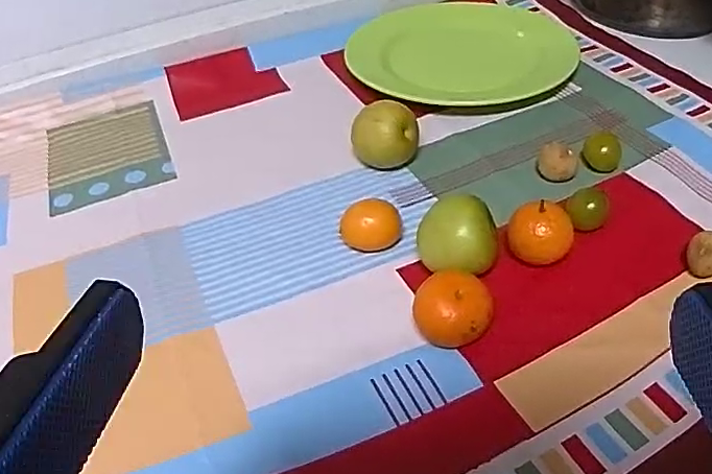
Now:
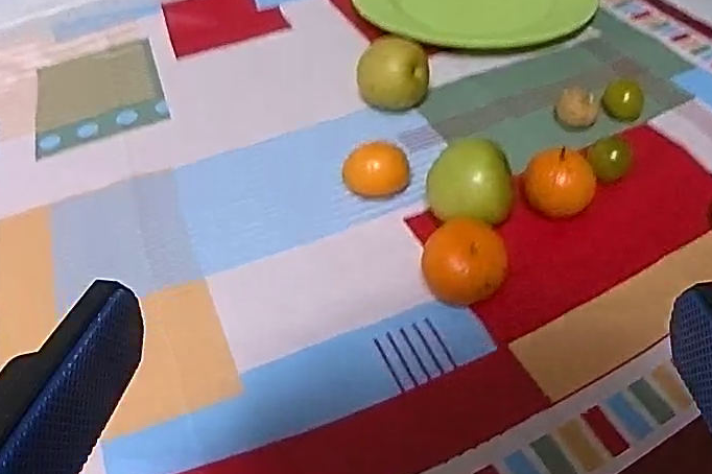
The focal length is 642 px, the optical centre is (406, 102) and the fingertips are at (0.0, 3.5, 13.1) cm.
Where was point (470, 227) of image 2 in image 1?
[456, 276]
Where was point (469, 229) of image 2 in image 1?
[455, 278]
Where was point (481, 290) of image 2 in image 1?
[467, 334]
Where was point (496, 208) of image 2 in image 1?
[480, 259]
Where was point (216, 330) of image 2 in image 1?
[226, 374]
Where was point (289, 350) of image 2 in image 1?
[294, 390]
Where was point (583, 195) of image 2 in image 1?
[562, 244]
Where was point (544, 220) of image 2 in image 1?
[526, 268]
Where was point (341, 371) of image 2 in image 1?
[342, 408]
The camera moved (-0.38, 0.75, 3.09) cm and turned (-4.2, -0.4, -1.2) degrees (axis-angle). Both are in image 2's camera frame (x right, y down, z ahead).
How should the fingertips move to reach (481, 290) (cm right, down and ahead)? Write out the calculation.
Same point in image 1: (467, 334)
Lens distortion: small
Without the rotation = (467, 334) rotated by (4.2, 0.4, 1.2) degrees = (466, 283)
Shift in x = 466 − 481 = -15 px
Pixels from centre = 466 − 406 = 60 px
Depth = (focal length × move right − pixels from centre × move ahead) / shift = (642 × (-0.38) − 60 × 3.09) / (-15) = (-243.96 − 185.4) / (-15) = -429.36 / (-15) = 28.6 cm
Right of the camera ≈ 3.4 cm
Down from the camera ≈ 8.7 cm
Offset = (right, down, depth) − fingertips = (3.4, 8.7, 28.6) − (0.0, 3.5, 13.1) = (3.4, 5.2, 15.5) cm
Between the fingers? no
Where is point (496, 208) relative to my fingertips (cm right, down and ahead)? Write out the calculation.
Same point in image 1: (480, 259)
Lens distortion: small
Without the rotation = (480, 259) rotated by (4.2, 0.4, 1.2) degrees = (481, 212)
Shift in x = 481 − 496 = -15 px
Pixels from centre = 481 − 406 = 75 px
Depth = (focal length × move right − pixels from centre × move ahead) / shift = (642 × (-0.38) − 75 × 3.09) / (-15) = (-243.96 − 231.75) / (-15) = -475.71 / (-15) = 31.7 cm
Right of the camera = (x − centre x) × depth / focal length = (496 − 406) × 31.7 / 642 = 4.4 cm
Down from the camera = (y − centre y) × depth / focal length = (208 − 102) × 31.7 / 642 = 5.2 cm
Offset = (right, down, depth) − fingertips = (4.4, 5.2, 31.7) − (0.0, 3.5, 13.1) = (4.4, 1.7, 18.6) cm
Between the fingers? no
